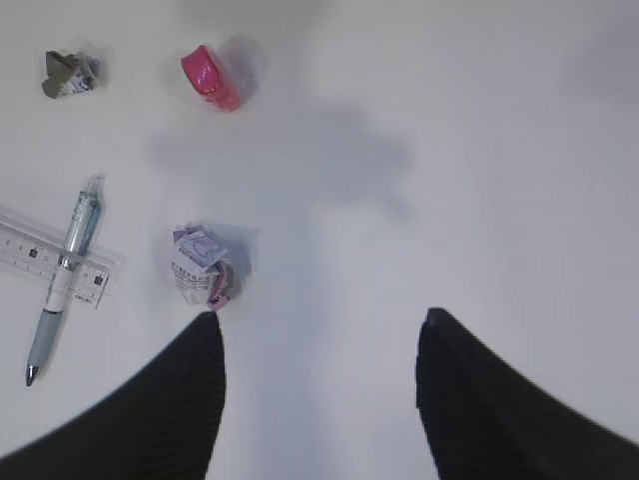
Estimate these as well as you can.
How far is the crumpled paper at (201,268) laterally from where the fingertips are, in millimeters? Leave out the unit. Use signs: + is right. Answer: -68
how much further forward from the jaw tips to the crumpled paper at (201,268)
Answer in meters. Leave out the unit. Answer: 0.162
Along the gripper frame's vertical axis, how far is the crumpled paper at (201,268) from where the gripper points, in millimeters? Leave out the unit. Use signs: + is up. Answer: -77
